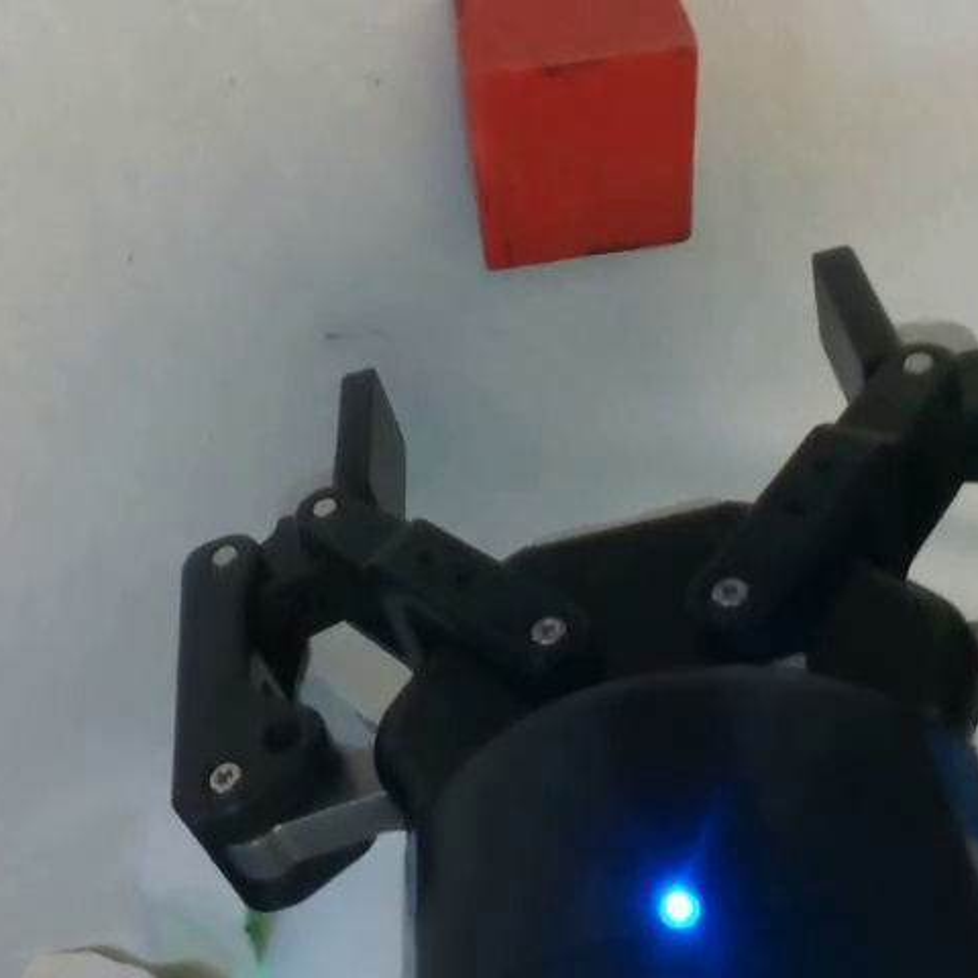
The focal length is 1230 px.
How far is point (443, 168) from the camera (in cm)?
32.9
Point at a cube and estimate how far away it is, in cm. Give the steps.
Location: (577, 127)
Edge pixels: (469, 136), (695, 116)
Size in the image = √((695 - 469)² + (136 - 116)²) = 227 px
True size ≈ 4.9 cm
Distance from the camera = focal length × true size / size in the image = 1230 × 4.9 / 227 = 26.6 cm
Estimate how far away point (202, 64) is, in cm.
30.4
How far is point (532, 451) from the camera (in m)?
0.405
